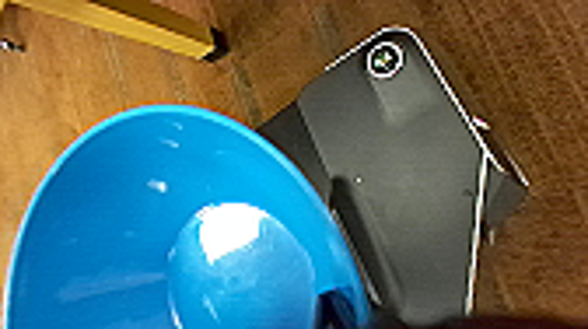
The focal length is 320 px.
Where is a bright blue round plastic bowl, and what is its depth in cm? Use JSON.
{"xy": [180, 236], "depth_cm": 19.0}
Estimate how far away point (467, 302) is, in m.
0.420
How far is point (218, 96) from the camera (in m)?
1.065
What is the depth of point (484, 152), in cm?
41.0
